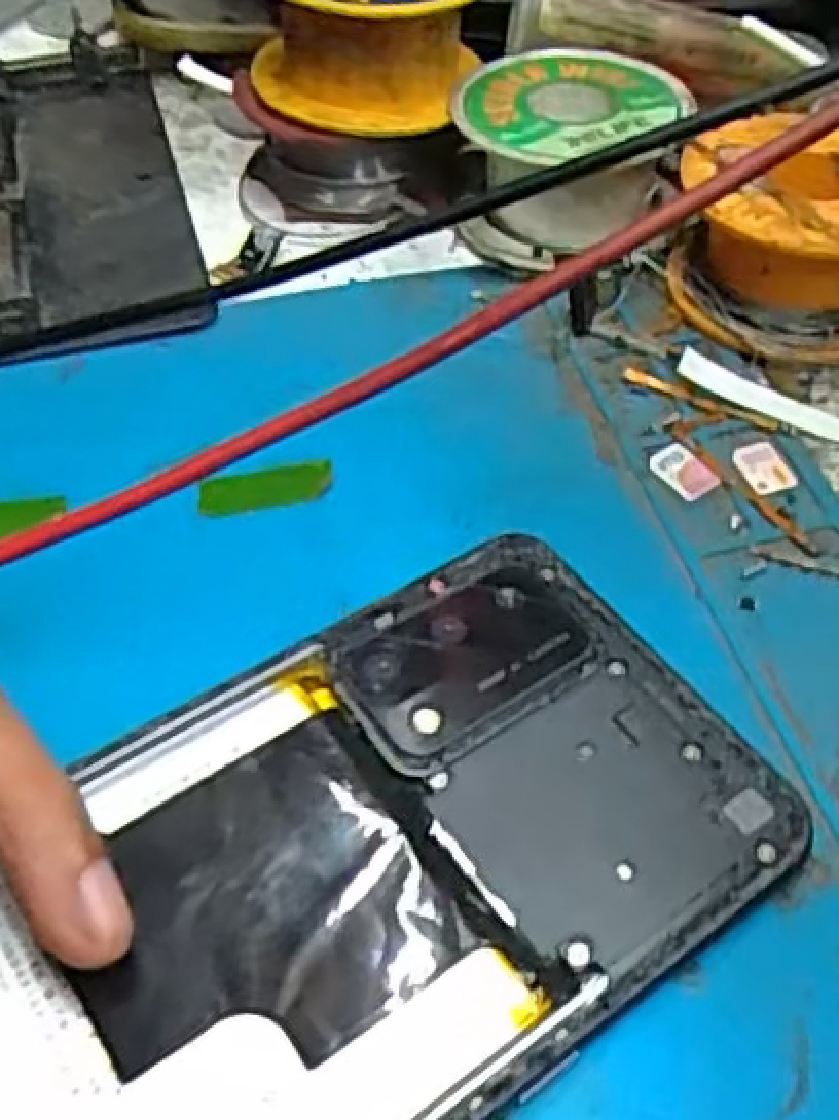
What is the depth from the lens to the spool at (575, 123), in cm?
27.6
